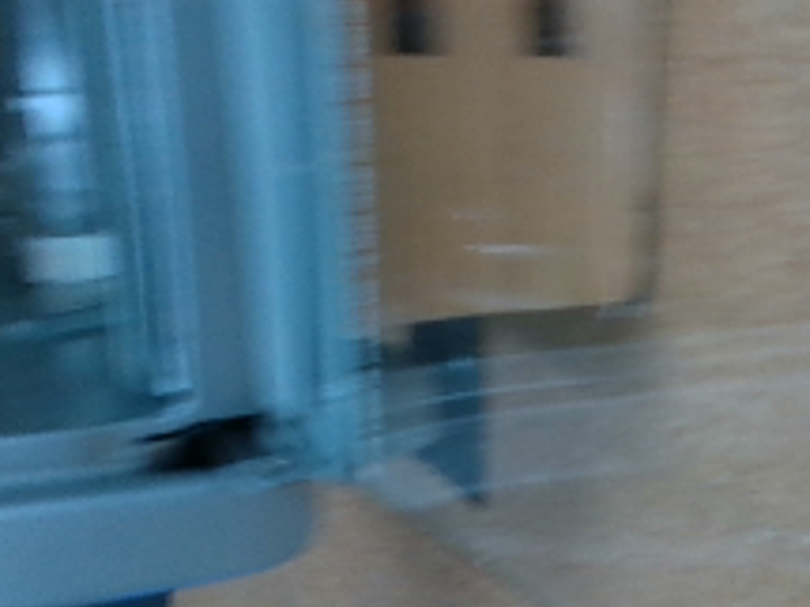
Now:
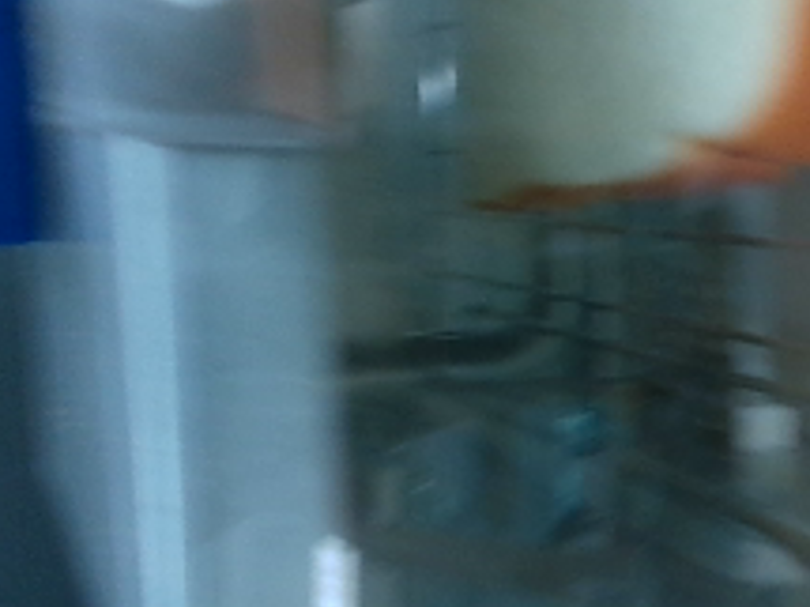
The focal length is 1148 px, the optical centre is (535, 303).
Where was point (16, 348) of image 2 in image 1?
out of view
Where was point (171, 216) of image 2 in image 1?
out of view
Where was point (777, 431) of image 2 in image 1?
[96, 265]
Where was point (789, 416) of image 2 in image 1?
[113, 249]
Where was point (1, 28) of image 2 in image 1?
out of view
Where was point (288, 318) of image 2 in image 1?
out of view
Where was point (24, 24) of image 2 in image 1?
out of view
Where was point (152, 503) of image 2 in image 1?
out of view
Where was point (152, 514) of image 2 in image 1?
out of view
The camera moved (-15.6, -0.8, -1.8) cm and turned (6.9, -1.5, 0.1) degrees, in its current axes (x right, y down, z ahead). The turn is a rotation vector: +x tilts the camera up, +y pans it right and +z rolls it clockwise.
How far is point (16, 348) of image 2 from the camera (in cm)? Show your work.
Match in image 1: out of view, so can't triangulate
Depth ~ 52.4 cm
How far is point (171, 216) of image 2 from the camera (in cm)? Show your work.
Match in image 1: out of view, so can't triangulate
Depth ~ 14.3 cm
